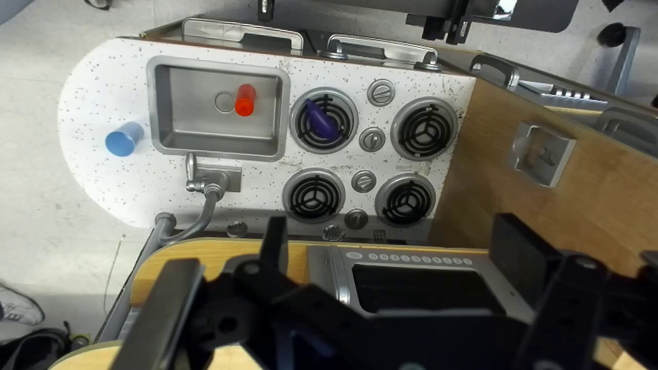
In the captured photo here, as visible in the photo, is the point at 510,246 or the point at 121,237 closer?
the point at 510,246

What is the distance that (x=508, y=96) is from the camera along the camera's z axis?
60.7 cm

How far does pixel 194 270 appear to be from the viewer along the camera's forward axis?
0.11m

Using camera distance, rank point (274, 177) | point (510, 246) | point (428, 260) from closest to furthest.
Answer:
point (510, 246) < point (428, 260) < point (274, 177)

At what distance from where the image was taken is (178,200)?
0.77 metres

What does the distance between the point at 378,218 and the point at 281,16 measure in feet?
2.18

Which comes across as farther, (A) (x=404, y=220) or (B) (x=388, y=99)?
(A) (x=404, y=220)

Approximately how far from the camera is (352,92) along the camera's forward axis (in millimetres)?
696

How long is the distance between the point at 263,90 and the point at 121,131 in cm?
26.6

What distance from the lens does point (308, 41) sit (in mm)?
801

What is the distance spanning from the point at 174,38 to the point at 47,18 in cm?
70.8

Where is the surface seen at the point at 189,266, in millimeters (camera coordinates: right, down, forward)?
(-40, 23, 108)

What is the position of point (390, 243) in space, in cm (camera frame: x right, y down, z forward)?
(13.3, 12.6, 81.2)

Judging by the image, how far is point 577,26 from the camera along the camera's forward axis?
1219 mm

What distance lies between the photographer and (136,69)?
64.8cm

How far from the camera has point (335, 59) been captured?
68.1cm

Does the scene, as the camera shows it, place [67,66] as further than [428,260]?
Yes

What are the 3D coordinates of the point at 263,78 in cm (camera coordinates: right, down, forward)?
(-12.6, -20.9, 73.8)

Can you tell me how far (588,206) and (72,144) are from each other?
0.83 meters

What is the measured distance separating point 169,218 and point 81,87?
0.915ft

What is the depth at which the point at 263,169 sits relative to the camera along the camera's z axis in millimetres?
748

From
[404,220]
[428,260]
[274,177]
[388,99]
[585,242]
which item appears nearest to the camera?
[585,242]

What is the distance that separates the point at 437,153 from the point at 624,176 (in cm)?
37.4
